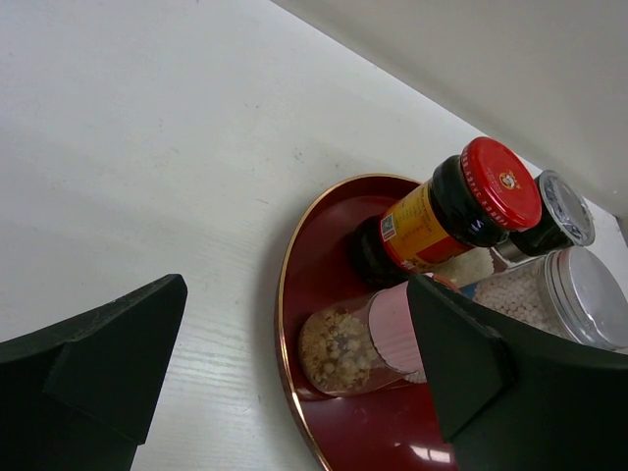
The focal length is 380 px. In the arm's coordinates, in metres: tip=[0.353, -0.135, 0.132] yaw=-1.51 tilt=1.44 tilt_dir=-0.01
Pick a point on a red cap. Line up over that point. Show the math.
Red cap: pixel (502, 185)
Spot straight below the gripper: (200, 352)
Gap right in the picture ≈ 0.128 m
Gap up in the picture ≈ 0.083 m
Picture right, in the arm's axes = (cos(yaw), sin(yaw)) = (cos(-1.51), sin(-1.51)) = (0.061, -0.998)
Picture up, in the arm's axes = (-sin(yaw), cos(yaw)) = (0.998, 0.061)
Move = gap right · picture right + gap up · picture up = 0.128 · (0.061, -0.998) + 0.083 · (0.998, 0.061) = (0.091, -0.123) m
New position = tip + move = (0.353, -0.135) + (0.091, -0.123) = (0.444, -0.258) m
Length of the move = √(0.091² + (-0.123)²) = 0.153 m
Lined up already (within 0.02 m)? 0.153 ≥ 0.02, so no
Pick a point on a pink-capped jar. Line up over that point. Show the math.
Pink-capped jar: pixel (358, 347)
Spot straight below the gripper: (200, 352)
Gap right in the picture ≈ 0.076 m
Gap up in the picture ≈ -0.001 m
Picture right, in the arm's axes = (cos(yaw), sin(yaw)) = (cos(-1.51), sin(-1.51)) = (0.061, -0.998)
Picture up, in the arm's axes = (-sin(yaw), cos(yaw)) = (0.998, 0.061)
Move = gap right · picture right + gap up · picture up = 0.076 · (0.061, -0.998) + (-0.001) · (0.998, 0.061) = (0.004, -0.076) m
New position = tip + move = (0.353, -0.135) + (0.004, -0.076) = (0.357, -0.211) m
Length of the move = √(0.004² + (-0.076)²) = 0.076 m
Lined up already (within 0.02 m)? 0.076 ≥ 0.02, so no
